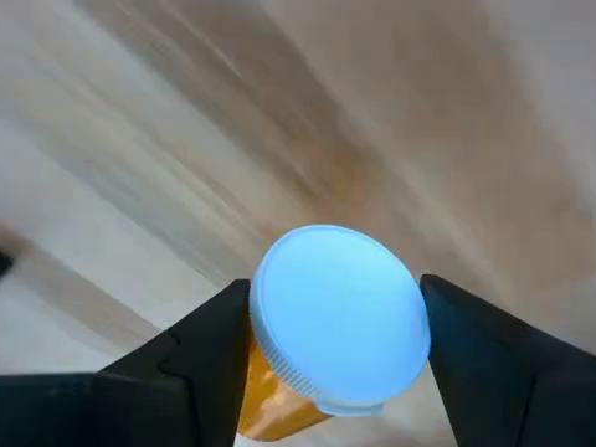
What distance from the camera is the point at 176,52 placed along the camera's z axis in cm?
11.5

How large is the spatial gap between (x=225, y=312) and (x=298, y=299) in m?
0.02

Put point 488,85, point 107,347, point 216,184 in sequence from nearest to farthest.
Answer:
1. point 488,85
2. point 216,184
3. point 107,347

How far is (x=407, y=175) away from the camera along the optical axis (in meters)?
0.13

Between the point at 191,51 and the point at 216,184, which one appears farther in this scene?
the point at 216,184

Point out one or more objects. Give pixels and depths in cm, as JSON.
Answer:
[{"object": "white cap", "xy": [338, 314], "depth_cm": 9.1}]

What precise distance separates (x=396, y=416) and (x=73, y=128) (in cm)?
20.2

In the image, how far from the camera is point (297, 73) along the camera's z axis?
0.12 metres

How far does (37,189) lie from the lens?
0.15 meters

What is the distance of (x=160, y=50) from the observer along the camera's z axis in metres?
0.12

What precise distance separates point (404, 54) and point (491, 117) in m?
0.03

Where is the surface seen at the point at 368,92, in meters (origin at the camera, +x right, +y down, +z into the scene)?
(0.020, -0.038, 0.117)

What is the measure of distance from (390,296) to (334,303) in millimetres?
15

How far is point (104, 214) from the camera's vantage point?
15.1cm

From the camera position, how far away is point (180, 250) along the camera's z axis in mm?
158

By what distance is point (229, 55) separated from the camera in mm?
114

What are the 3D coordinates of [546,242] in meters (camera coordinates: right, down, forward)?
(0.087, 0.007, 0.141)

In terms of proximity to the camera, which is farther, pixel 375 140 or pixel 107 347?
pixel 107 347
